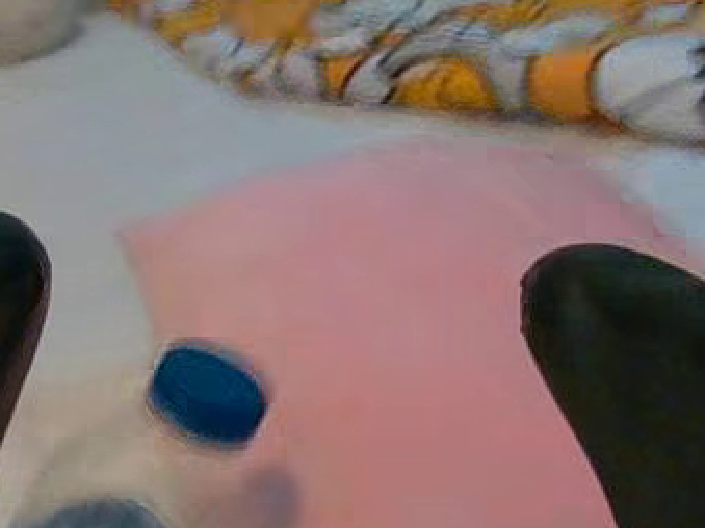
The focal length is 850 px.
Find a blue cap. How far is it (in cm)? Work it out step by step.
Position in the image: (204, 391)
Edges: (156, 368), (260, 420)
Size in the image = √((260 − 156)² + (420 − 368)²) = 116 px
Physical size ≈ 2.8 cm
Depth = focal length × physical size / size in the image = 850 × 2.8 / 116 = 20.5 cm
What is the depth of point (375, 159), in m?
0.38
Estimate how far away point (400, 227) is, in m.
0.32
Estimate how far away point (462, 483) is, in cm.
21.6
